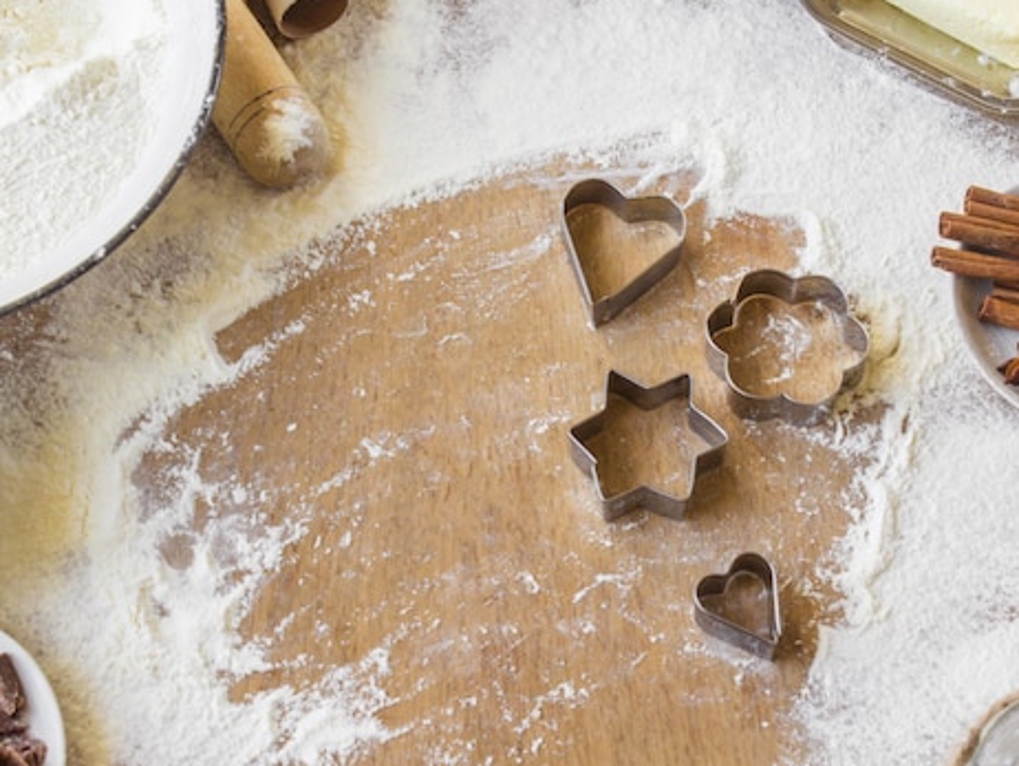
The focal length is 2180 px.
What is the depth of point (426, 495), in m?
0.775
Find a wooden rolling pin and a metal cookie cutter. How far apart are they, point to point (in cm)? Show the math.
Wooden rolling pin: pixel (265, 107), depth ≈ 80.2 cm
Metal cookie cutter: pixel (786, 347), depth ≈ 78.8 cm
Offset in the image plane ≈ 20.9 cm
Depth offset = 80.2 - 78.8 = 1.4 cm
Total distance = sqrt(offset in the image plane^2 + depth offset^2) = sqrt(20.9^2 + 1.4^2) = 20.9 cm
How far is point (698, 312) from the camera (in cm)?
79.8
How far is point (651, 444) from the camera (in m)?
0.778
